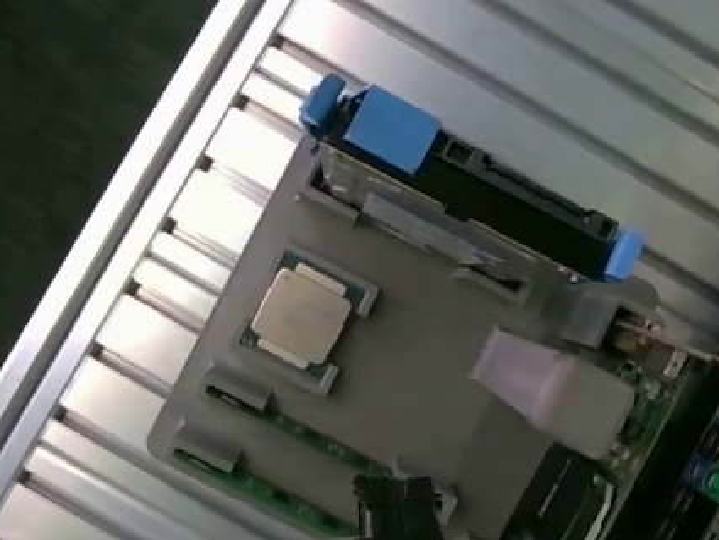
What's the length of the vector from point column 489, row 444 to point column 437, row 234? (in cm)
14.5 centimetres
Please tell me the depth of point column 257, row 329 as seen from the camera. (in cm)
34.9 centimetres
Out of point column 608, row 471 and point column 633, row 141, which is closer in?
Point column 608, row 471
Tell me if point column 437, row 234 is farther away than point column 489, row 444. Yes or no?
No
